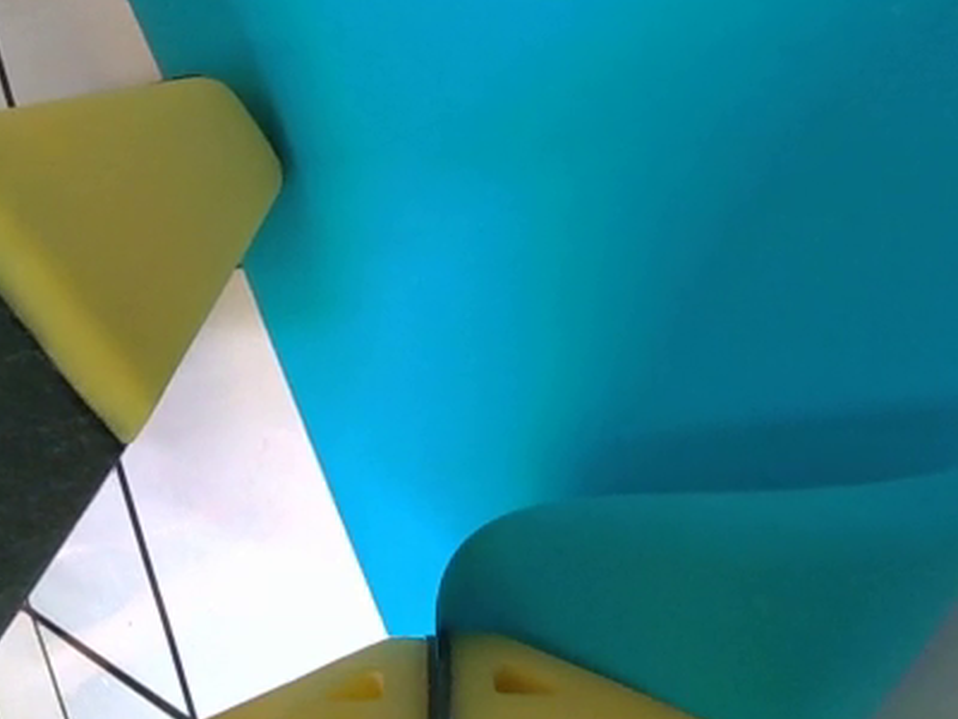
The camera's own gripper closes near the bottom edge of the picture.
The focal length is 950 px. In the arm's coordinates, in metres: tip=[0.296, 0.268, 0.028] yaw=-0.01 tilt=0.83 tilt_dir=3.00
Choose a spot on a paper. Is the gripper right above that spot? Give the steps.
Paper: at (662, 161)
Spot straight below the gripper: (551, 614)
Error right in the image ≈ 0.012 m
Error up in the image ≈ 0.051 m
Image right, in the arm's axes = (cos(yaw), sin(yaw)) = (cos(-0.01), sin(-0.01)) = (1.000, -0.010)
Image up, in the arm's axes = (-sin(yaw), cos(yaw)) = (0.010, 1.000)
Move = error right × image right + error up × image up = 0.012 × (1.000, -0.010) + 0.051 × (0.010, 1.000) = (0.013, 0.051) m
New position = tip + move = (0.296, 0.268) + (0.013, 0.051) = (0.309, 0.319) m
Length of the move = √(0.013² + 0.051²) = 0.053 m
Lined up (within 0.02 m)? 0.053 ≥ 0.02, so no
